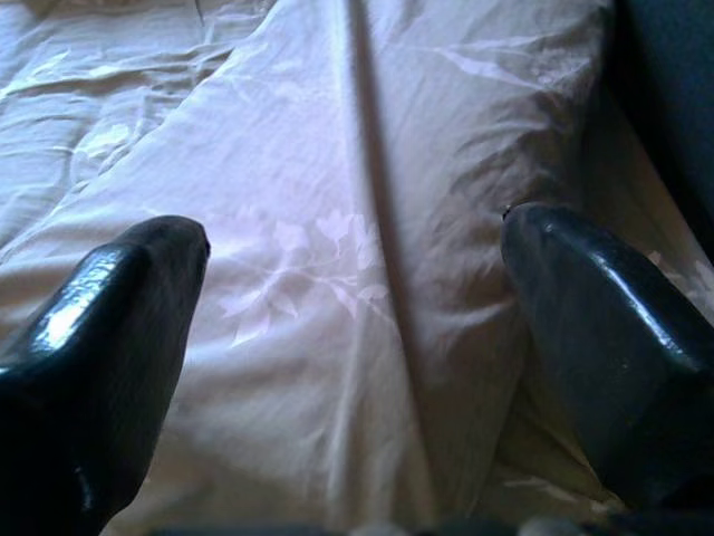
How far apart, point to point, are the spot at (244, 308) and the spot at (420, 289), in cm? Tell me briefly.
I get 9.8 centimeters.

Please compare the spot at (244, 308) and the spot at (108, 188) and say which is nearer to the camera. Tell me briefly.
The nearer one is the spot at (244, 308).

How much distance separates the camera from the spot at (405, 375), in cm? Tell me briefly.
Roughly 20.3 centimeters.

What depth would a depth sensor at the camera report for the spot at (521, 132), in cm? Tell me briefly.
30.5 centimeters, roughly.

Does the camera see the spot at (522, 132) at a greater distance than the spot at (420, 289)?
yes

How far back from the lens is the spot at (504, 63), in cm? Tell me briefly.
Close to 34.6 centimeters.

